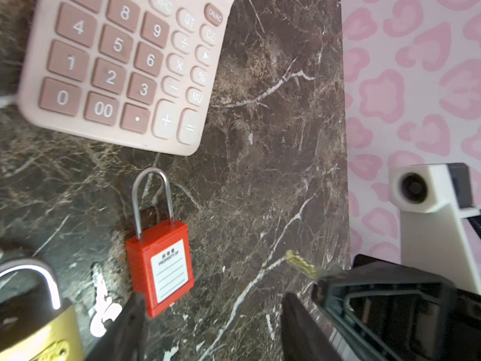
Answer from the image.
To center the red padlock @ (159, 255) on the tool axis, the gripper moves 3.2 cm to the left and 5.4 cm down.
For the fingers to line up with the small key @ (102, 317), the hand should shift 6.6 cm to the left.
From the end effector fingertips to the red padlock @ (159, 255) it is 9.7 cm.
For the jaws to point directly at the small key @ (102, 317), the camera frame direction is down.
